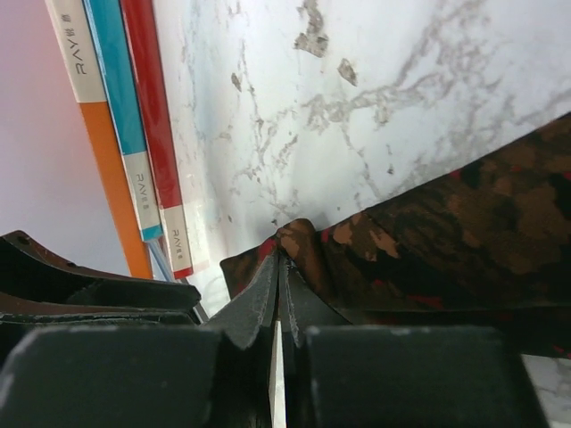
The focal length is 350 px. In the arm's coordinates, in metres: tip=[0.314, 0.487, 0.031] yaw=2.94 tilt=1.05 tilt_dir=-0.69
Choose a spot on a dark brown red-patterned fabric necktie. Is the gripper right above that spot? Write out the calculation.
Dark brown red-patterned fabric necktie: at (470, 247)
Going straight down, the gripper lands at: (311, 251)
Error right in the picture ≈ 0.072 m
Error up in the picture ≈ 0.041 m
Picture right, in the arm's axes = (cos(yaw), sin(yaw)) = (cos(2.94), sin(2.94)) = (-0.980, 0.200)
Picture up, in the arm's axes = (-sin(yaw), cos(yaw)) = (-0.200, -0.980)
Move = error right × picture right + error up × picture up = 0.072 × (-0.980, 0.200) + 0.041 × (-0.200, -0.980) = (-0.079, -0.026) m
New position = tip + move = (0.314, 0.487) + (-0.079, -0.026) = (0.235, 0.461) m
Distance to move = √((-0.079)² + (-0.026)²) = 0.083 m
Lined up (within 0.02 m)? 0.083 ≥ 0.02, so no
